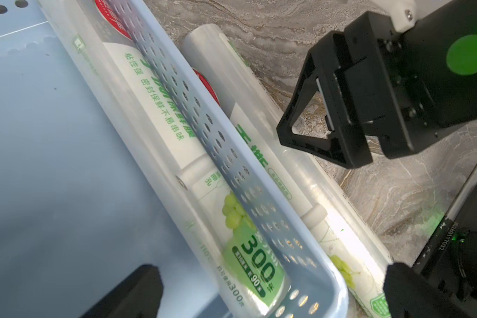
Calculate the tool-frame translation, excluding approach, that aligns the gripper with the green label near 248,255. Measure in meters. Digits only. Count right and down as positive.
(-0.019, 0.061)
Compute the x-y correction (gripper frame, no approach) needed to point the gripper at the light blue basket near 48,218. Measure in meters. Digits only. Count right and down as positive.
(-0.167, 0.041)
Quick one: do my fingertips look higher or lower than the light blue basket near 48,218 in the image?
lower
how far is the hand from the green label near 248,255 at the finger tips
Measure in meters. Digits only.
0.089
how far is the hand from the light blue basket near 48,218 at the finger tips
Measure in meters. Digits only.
0.188
